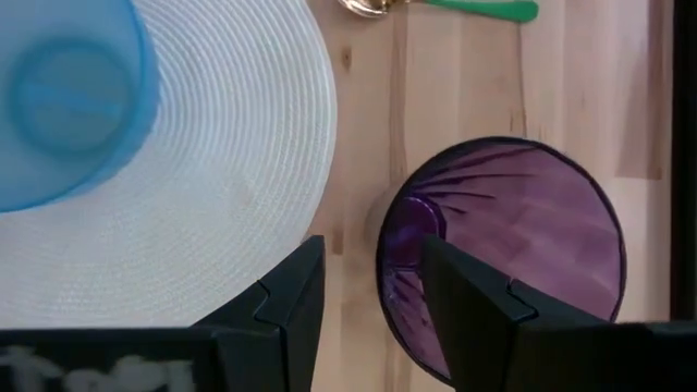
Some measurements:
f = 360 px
**Question:** Is 50 cm more than the distance from the fingertips to the blue bowl @ (x=78, y=63)? True or false?
**Answer:** True.

